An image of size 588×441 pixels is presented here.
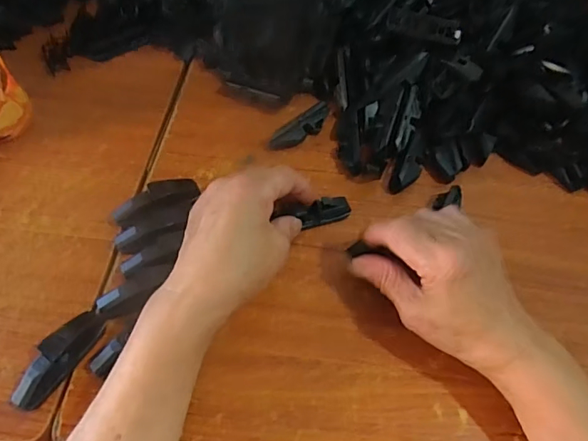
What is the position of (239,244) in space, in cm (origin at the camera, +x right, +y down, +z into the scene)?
(-3.6, 1.6, 31.4)

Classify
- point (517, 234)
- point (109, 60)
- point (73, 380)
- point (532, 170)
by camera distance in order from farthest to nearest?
point (109, 60), point (532, 170), point (517, 234), point (73, 380)

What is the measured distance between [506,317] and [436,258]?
2.50 inches

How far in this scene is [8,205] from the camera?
1.369ft

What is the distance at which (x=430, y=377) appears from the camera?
1.145 ft

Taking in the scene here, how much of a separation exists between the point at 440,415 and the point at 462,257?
0.12m

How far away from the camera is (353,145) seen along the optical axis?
456mm

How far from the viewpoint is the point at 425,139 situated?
45.7 centimetres

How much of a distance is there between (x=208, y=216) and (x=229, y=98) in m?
0.21

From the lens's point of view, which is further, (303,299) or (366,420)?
(303,299)

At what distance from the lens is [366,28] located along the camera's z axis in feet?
1.59

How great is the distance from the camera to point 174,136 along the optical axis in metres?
0.47

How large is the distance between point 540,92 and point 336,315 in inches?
11.51

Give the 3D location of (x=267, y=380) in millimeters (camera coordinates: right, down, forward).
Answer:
(-19, 114, 340)

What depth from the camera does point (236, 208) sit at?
1.060 feet

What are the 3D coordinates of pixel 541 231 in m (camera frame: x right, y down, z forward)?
(0.218, 0.010, 0.423)

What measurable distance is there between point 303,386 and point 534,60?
0.38 meters

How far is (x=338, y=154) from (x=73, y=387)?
295 millimetres

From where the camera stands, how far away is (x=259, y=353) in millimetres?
350

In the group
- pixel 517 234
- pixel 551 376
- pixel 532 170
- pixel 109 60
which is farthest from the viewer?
pixel 109 60

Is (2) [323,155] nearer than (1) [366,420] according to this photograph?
No

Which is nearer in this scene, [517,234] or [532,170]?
[517,234]

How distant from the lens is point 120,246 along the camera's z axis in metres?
0.38
